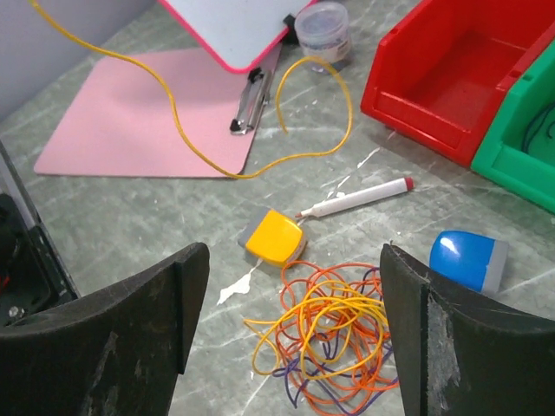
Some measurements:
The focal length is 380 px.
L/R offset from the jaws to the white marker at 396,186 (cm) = 8.6 right
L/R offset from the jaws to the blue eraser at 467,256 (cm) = 12.6 right
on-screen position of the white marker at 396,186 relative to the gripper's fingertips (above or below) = above
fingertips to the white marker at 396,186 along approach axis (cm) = 15.2
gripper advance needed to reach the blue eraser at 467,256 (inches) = 2.9
